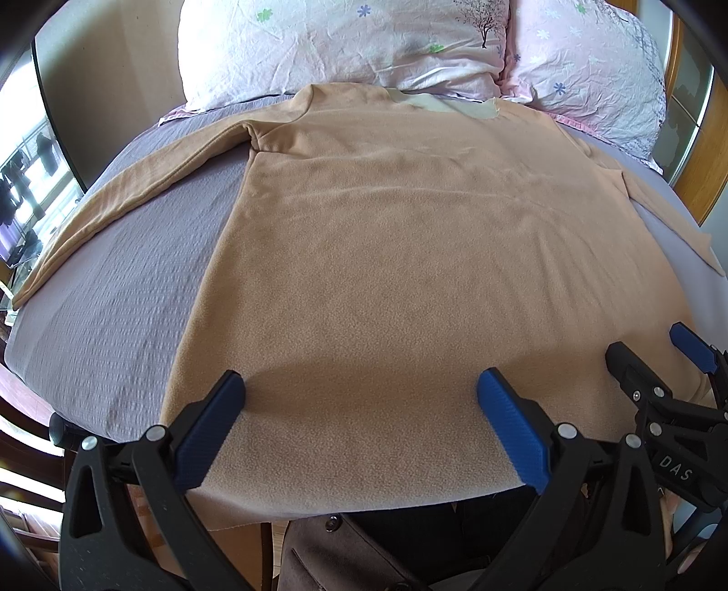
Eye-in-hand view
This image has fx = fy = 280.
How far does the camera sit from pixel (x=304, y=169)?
Roughly 18.2cm.
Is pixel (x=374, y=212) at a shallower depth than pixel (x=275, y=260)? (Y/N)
N
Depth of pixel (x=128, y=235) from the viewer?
The depth is 16.7cm.
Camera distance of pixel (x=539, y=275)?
Estimated at 13.7cm.
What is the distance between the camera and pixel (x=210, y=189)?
It's roughly 19.1cm from the lens.
